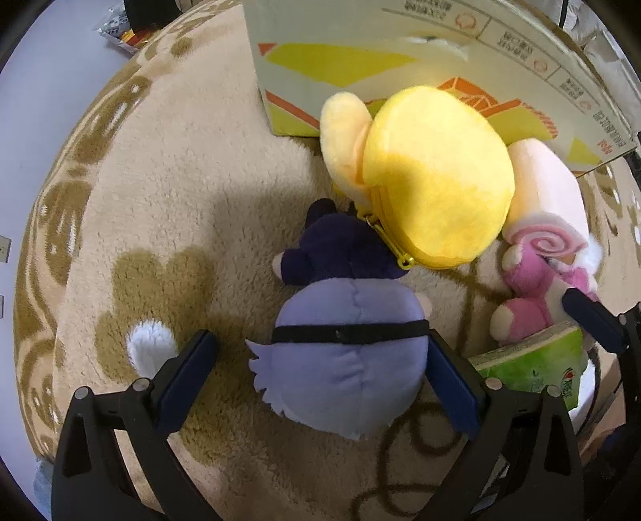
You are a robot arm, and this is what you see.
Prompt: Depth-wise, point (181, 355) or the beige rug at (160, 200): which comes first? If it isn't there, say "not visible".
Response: point (181, 355)

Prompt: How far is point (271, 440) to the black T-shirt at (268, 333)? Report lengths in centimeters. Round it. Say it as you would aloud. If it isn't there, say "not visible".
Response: not visible

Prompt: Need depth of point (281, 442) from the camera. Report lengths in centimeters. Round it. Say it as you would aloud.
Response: ten centimetres

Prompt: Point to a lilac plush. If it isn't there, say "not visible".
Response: (345, 361)

